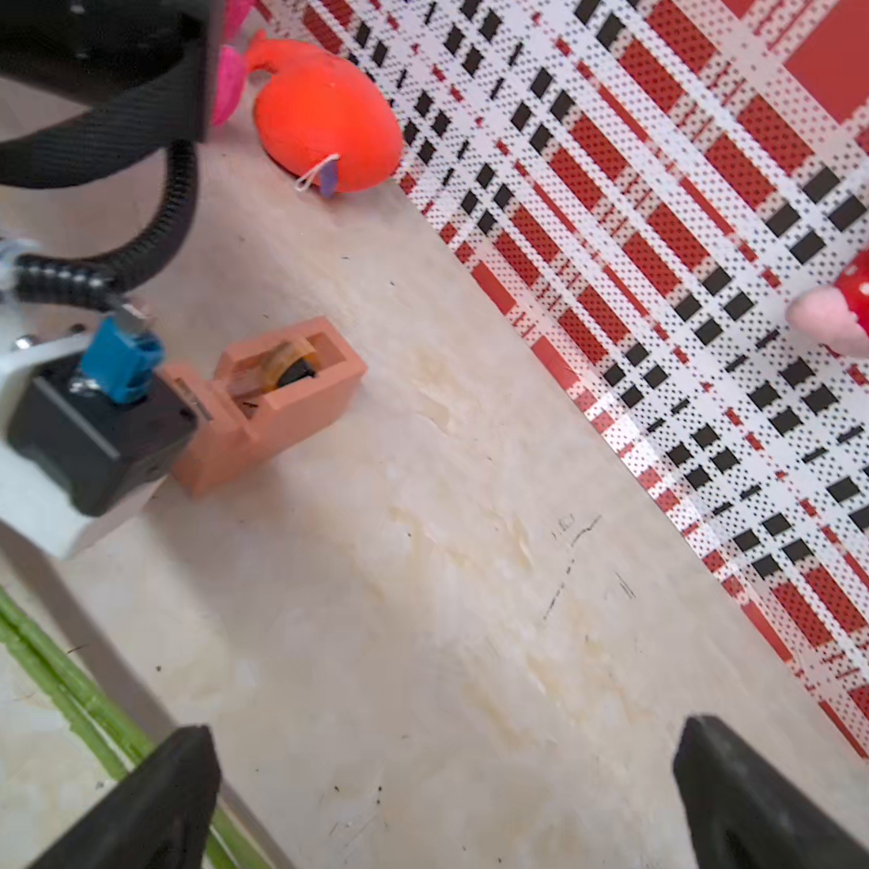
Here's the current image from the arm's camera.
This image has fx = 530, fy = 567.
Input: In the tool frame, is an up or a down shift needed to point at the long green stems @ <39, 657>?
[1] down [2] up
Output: [1]
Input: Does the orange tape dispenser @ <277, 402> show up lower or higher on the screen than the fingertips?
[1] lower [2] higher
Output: [2]
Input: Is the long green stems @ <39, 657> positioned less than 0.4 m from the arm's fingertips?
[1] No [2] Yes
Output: [2]
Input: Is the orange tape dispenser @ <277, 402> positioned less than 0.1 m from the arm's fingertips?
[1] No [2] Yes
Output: [1]
